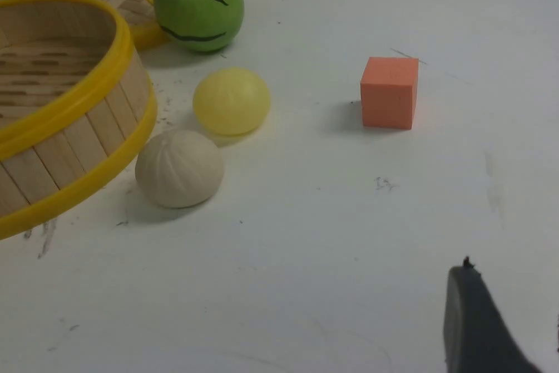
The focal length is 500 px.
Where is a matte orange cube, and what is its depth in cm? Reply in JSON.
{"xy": [389, 91], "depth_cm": 32.8}
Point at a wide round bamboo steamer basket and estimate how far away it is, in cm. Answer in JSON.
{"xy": [67, 112], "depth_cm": 29.7}
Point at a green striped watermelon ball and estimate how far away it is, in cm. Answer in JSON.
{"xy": [198, 8], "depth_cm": 41.0}
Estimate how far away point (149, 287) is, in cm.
27.3
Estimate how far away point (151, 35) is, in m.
0.457
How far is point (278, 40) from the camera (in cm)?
45.5
